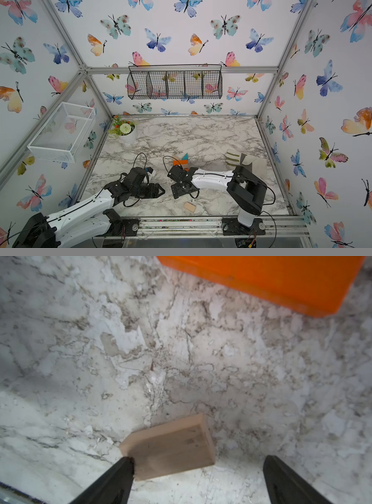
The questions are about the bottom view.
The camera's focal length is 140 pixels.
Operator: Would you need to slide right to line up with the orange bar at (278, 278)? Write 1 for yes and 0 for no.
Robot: 1
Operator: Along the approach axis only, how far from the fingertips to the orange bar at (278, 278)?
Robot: roughly 13 mm
